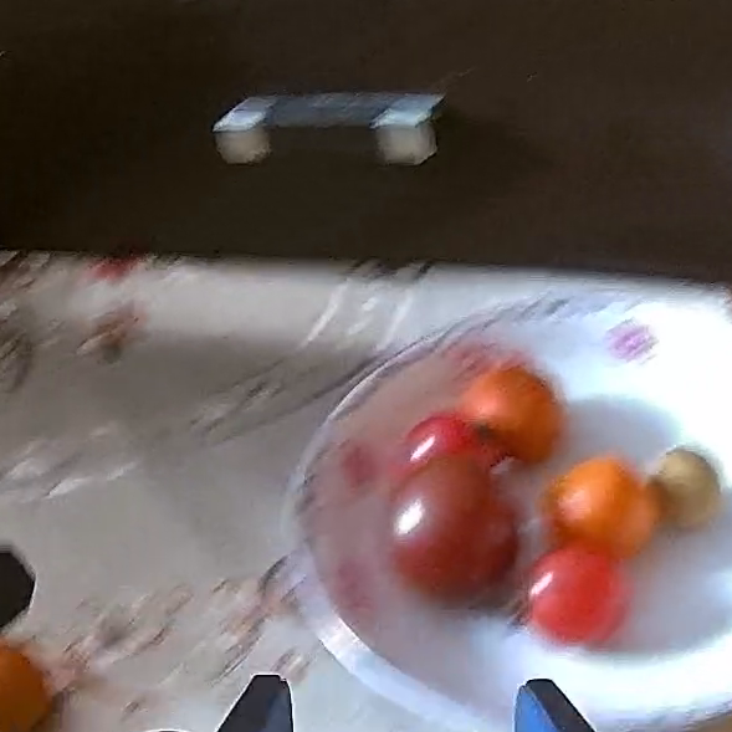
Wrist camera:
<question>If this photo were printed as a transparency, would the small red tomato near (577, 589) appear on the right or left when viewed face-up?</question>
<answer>right</answer>
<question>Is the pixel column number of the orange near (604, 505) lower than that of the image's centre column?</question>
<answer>no</answer>
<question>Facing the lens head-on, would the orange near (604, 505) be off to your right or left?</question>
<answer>left</answer>
